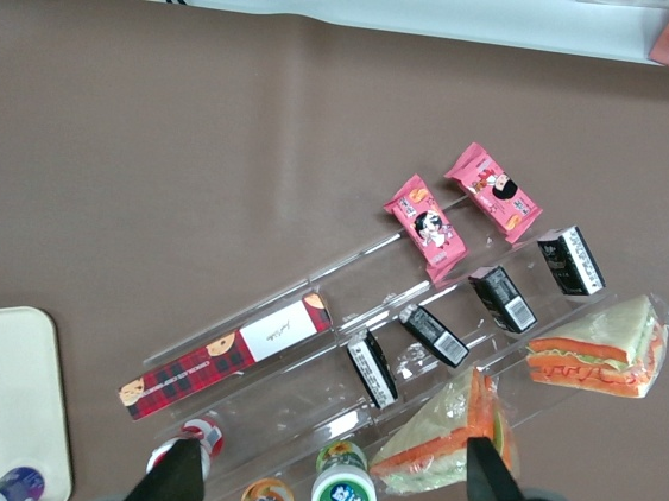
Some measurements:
How big is the pink packet seen at (477, 171) along its longest side? Tell me briefly.
Roughly 12.1 cm.
the pink packet seen at (477, 171) how wide
Tell me briefly.
Somewhere near 5.1 cm.
What does the sandwich seen at (608, 350) measure across? Answer in a sentence.
It's about 12.2 cm across.
From the camera's point of view, is the sandwich seen at (608, 350) or the pink packet seen at (477, 171) farther away? Tell me briefly.
Farther: the pink packet
